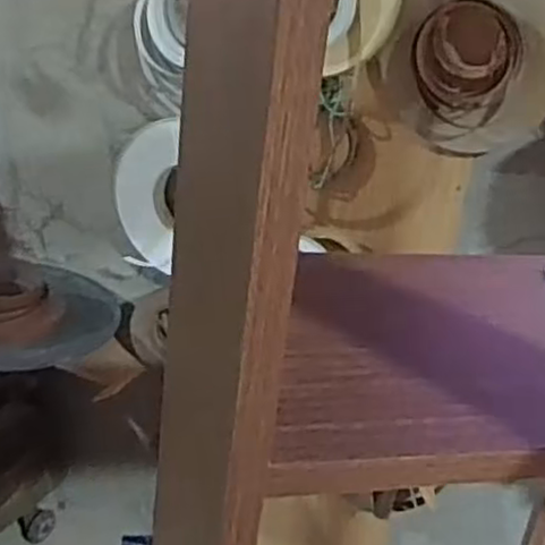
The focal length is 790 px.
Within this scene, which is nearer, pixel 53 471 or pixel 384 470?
pixel 384 470

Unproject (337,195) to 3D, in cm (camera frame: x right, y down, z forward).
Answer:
(13.2, -15.7, 160.8)

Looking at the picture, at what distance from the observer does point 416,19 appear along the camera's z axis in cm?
140.1

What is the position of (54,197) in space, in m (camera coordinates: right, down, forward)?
(-0.529, -0.182, 1.956)

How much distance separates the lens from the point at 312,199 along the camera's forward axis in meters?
1.615

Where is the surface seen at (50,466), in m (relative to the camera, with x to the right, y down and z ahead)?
(-0.562, 0.491, 2.027)

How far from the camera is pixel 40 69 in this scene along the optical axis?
1845 mm

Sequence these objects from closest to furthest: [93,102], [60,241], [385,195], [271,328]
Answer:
[271,328], [385,195], [93,102], [60,241]

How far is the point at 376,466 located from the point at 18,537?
190.4 cm

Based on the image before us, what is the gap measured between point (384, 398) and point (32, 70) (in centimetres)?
163.8

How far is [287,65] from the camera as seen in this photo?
298 millimetres

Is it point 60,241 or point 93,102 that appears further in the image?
point 60,241

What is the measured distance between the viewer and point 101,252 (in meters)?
1.955

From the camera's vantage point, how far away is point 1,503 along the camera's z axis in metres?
1.920

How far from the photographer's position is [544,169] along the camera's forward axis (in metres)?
1.444

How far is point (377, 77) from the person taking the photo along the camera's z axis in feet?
4.853

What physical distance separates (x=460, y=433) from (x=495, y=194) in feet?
3.768

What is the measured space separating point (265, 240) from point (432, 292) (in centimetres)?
29.1

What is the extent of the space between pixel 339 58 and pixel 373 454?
1136 mm

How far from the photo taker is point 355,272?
0.598 meters

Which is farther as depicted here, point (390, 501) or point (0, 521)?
point (0, 521)

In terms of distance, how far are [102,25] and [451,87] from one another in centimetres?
78.7

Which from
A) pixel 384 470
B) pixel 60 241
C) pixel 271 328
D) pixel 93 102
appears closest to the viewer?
pixel 271 328
